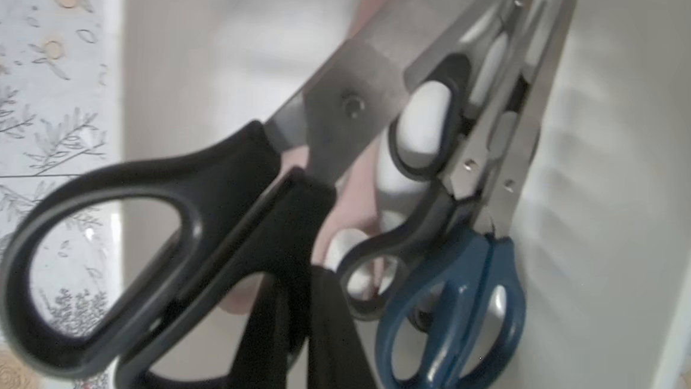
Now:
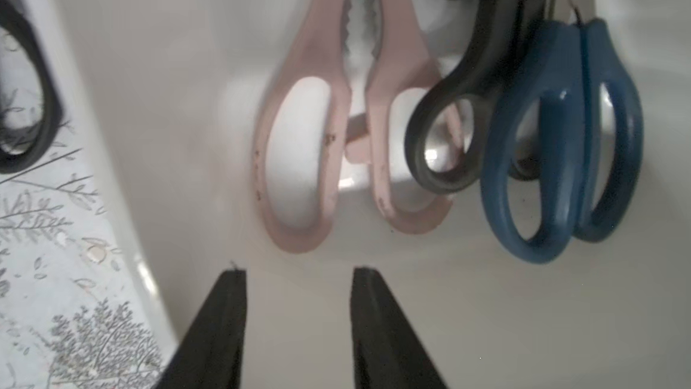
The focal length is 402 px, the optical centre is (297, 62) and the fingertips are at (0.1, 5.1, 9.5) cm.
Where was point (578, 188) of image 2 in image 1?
[451, 358]
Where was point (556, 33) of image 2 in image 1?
[470, 240]
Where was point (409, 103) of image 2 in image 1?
[350, 240]
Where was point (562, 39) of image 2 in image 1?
[473, 246]
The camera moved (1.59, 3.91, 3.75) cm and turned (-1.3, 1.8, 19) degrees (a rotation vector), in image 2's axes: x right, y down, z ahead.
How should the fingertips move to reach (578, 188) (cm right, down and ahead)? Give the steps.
Match in image 1: (451, 358)
Lens distortion: small, but non-square pixels can throw off triangulation
Depth ≈ 12.5 cm
Right of the camera ≈ 8.8 cm
Down from the camera ≈ 3.7 cm
Offset = (right, down, depth) − fingertips = (8.8, 3.7, 12.5) − (0.1, 5.1, 9.5) = (8.7, -1.4, 3.0) cm
Is that point where the fingertips would close? no
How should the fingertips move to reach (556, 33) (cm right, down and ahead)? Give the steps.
Match in image 1: (470, 240)
Lens distortion: small, but non-square pixels can throw off triangulation
Depth ≈ 11.9 cm
Right of the camera = (x − centre x) × depth ÷ focal length = (556 − 297) × 11.9 ÷ 402 = 7.7 cm
Down from the camera = (y − centre y) × depth ÷ focal length = (33 − 62) × 11.9 ÷ 402 = -0.9 cm
Offset = (right, down, depth) − fingertips = (7.7, -0.9, 11.9) − (0.1, 5.1, 9.5) = (7.6, -6.0, 2.4) cm
Is that point where the fingertips would close? no
